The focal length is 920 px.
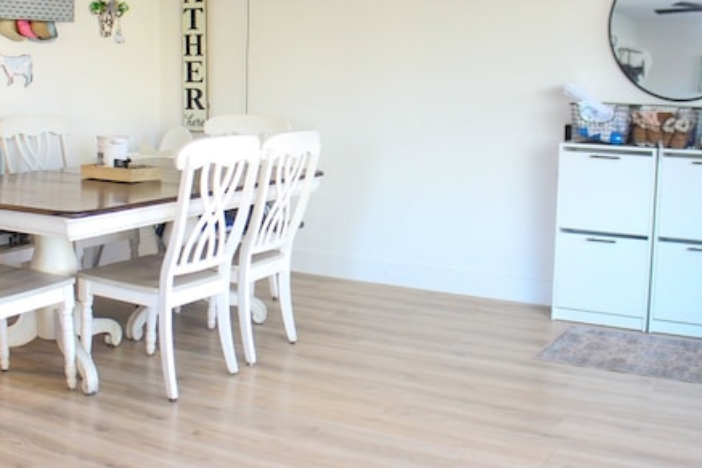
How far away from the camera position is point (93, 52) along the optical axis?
546cm

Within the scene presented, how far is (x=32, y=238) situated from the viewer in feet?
13.8

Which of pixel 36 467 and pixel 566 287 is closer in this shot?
pixel 36 467

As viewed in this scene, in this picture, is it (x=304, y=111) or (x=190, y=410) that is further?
(x=304, y=111)

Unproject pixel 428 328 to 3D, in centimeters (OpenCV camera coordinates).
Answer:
(37, 46, 443)

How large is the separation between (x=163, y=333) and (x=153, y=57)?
9.78 ft

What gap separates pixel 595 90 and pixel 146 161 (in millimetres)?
2289

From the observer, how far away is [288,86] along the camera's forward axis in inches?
216

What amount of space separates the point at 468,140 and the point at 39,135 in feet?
7.56

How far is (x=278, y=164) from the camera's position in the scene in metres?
3.75

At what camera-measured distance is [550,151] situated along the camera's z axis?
4788 mm

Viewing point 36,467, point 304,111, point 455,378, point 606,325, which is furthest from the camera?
point 304,111

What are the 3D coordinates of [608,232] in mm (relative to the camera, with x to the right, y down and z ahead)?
(1246, -8, 4415)

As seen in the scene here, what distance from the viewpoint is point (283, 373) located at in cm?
373

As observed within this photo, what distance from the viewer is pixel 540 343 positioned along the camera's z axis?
4.21 m

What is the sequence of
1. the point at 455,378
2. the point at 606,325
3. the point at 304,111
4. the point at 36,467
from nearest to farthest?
the point at 36,467 → the point at 455,378 → the point at 606,325 → the point at 304,111

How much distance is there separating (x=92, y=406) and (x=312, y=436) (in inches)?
33.2

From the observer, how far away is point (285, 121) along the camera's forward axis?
4850 mm

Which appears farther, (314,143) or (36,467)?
(314,143)

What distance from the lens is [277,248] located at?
4.05 metres

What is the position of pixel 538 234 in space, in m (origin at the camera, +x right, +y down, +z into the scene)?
(1.01, 0.00, 4.88)

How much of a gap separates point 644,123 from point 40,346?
295cm

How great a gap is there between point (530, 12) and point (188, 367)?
99.3 inches
